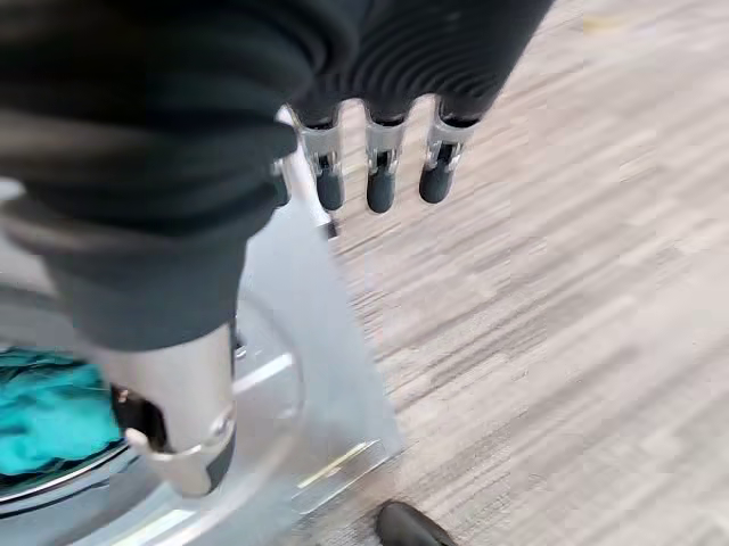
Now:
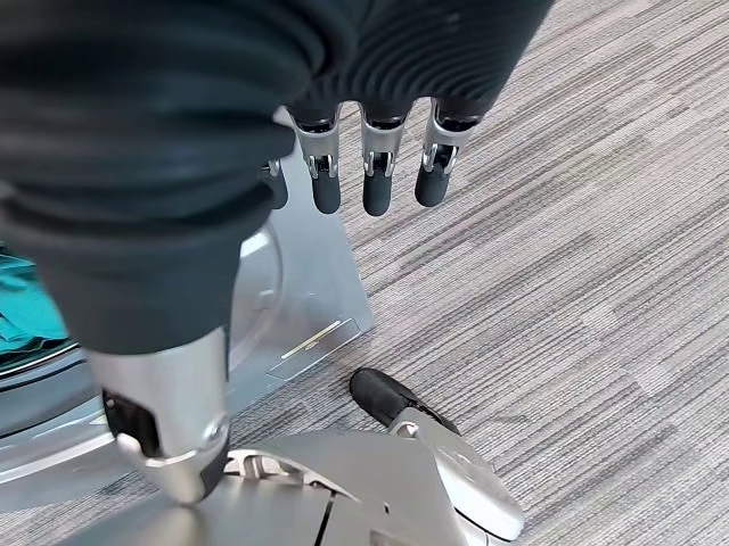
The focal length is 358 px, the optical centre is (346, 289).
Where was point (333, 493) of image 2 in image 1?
out of view
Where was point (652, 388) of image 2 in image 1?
out of view
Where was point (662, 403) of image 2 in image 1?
out of view
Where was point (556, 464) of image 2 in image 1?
out of view
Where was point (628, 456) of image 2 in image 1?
out of view
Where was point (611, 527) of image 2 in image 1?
out of view
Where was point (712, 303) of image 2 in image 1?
out of view
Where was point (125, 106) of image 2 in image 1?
on the gripper
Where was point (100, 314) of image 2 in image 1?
on the gripper
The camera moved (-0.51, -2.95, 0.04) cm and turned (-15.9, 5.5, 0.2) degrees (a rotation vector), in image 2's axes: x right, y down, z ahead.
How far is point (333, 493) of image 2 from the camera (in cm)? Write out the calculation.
Same point in image 1: out of view, so can't triangulate
Depth by eye ≈ 13.7 cm
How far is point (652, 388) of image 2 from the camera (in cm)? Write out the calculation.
Same point in image 1: out of view, so can't triangulate
Depth by eye ≈ 52.4 cm
